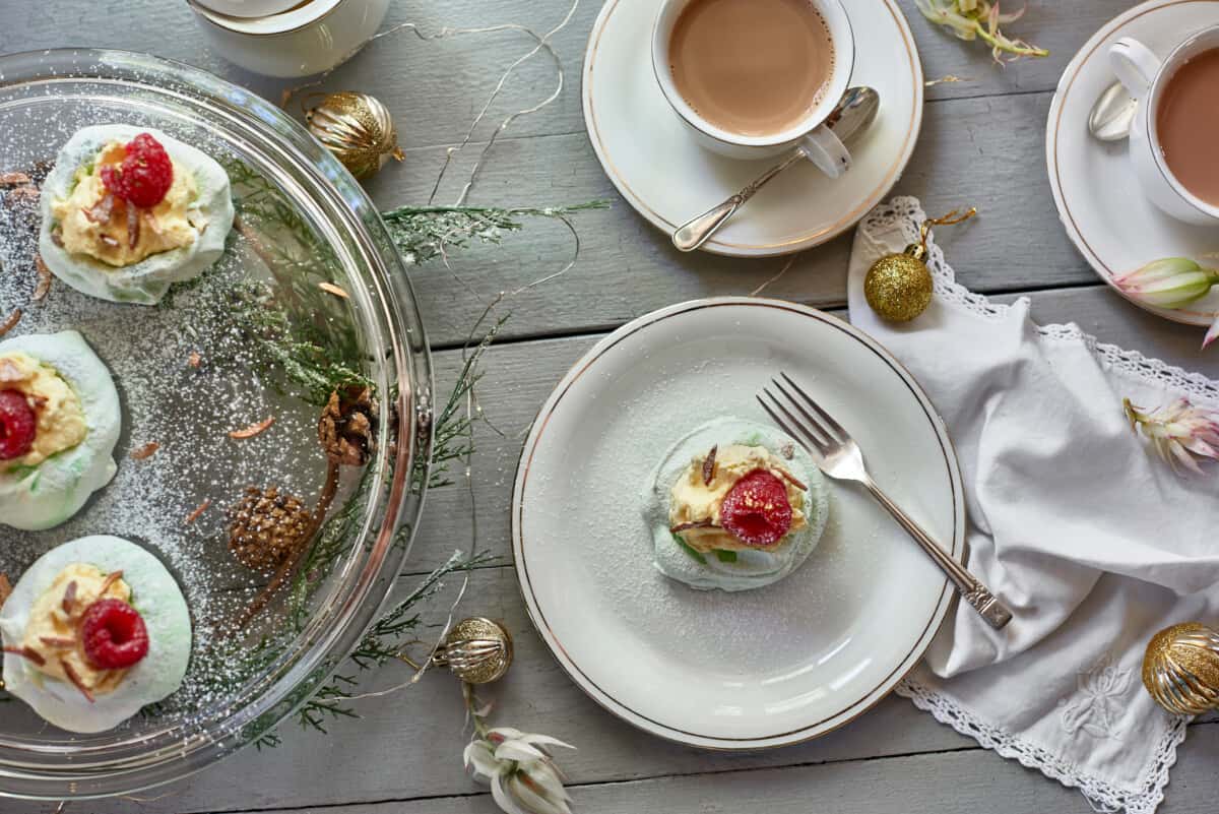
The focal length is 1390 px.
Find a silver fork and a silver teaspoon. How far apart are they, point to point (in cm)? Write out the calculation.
Silver fork: at (852, 468), depth ≈ 58.2 cm
Silver teaspoon: at (841, 127), depth ≈ 56.9 cm
Difference across the image ≈ 14.1 cm
Depth difference = 58.2 − 56.9 = 1.3 cm
Total distance = √(difference across the image² + depth difference²) = √(14.1² + 1.3²) = 14.2 cm
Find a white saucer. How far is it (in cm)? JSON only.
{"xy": [720, 634], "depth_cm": 58.9}
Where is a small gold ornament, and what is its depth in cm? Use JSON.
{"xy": [906, 275], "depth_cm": 57.4}
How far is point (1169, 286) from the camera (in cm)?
57.5
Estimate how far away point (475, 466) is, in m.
0.597
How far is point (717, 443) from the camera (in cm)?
57.2
